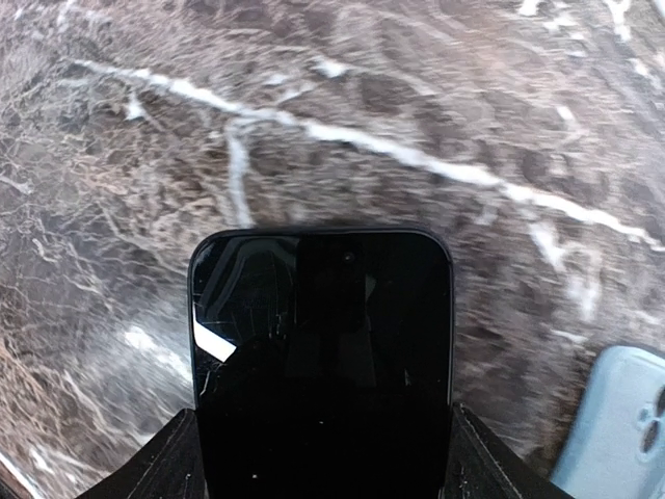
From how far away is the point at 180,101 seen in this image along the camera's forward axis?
108 millimetres

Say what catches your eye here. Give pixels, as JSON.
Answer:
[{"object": "case", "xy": [623, 426]}]

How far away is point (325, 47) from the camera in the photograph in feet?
0.367

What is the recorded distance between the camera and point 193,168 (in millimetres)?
106

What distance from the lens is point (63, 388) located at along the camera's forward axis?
9.7 centimetres

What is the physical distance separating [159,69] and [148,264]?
0.234ft

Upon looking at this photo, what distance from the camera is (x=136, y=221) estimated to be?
104 millimetres

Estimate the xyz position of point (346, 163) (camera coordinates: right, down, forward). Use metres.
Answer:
(0.007, -0.027, 0.108)

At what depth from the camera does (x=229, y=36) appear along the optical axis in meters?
0.111

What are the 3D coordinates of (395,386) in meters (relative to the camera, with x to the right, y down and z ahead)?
(0.020, 0.038, 0.093)

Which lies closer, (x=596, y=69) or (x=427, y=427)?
(x=427, y=427)

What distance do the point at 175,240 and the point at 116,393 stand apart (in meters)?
0.056

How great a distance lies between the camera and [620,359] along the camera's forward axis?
10.3 cm

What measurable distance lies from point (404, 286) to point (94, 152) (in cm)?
11.4

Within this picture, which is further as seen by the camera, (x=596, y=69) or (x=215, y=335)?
(x=596, y=69)

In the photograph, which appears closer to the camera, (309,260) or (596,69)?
(309,260)

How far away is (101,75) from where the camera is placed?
0.357 feet

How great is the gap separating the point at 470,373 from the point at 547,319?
0.034 m
